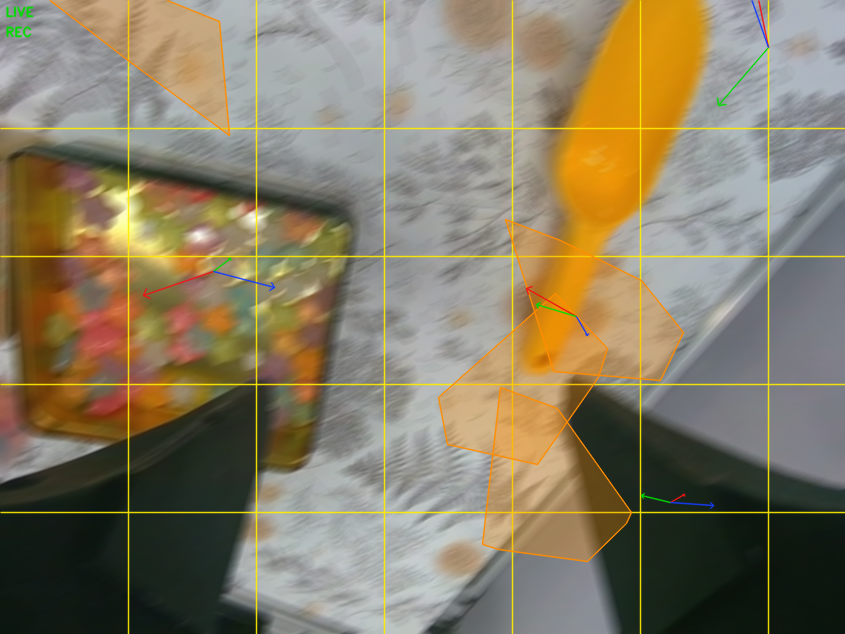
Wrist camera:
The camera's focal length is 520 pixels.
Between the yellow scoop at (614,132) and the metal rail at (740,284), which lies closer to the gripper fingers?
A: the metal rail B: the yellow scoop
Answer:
B
